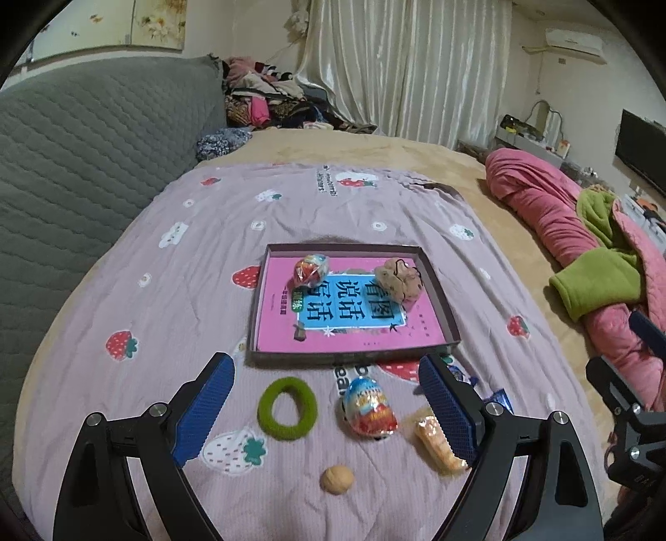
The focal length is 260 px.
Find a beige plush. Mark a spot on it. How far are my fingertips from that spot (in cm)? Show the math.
Where the fingertips would meet: at (328, 352), depth ≈ 13.1 cm
Beige plush: at (398, 281), depth ≈ 41.1 cm
Forward = object depth - fingertip depth = 41.1 - 13.1 = 28.0 cm
Right of the fingertips ≈ 11.3 cm
Down from the fingertips ≈ -4.1 cm
Straight-line distance = sqrt(forward^2 + right^2 + down^2) = sqrt(28.0^2 + 11.3^2 + (-4.1)^2) = 30.5 cm
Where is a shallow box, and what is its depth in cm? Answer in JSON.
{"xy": [443, 310], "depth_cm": 40.3}
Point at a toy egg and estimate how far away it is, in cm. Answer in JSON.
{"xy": [310, 269], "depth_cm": 41.0}
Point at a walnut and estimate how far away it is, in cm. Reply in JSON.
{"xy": [337, 479], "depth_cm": 21.5}
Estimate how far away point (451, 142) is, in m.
2.365
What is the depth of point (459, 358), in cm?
35.2
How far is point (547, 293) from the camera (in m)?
0.476
